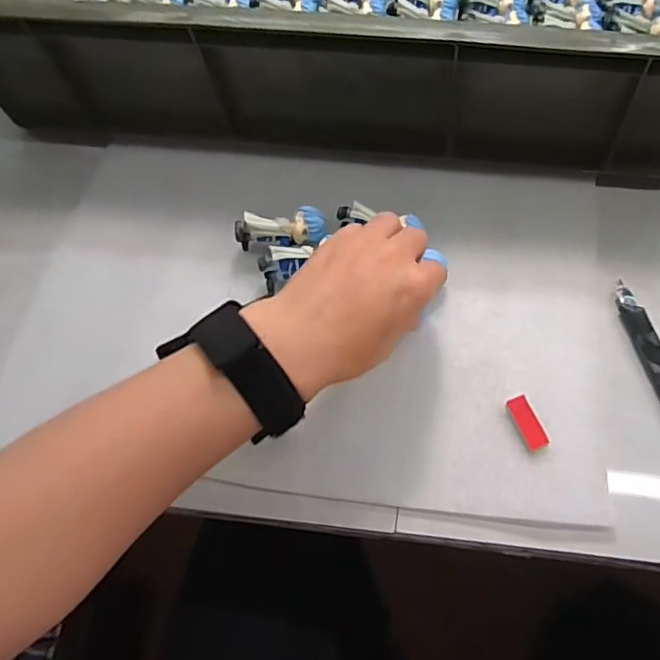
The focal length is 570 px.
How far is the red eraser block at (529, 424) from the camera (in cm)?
35.6
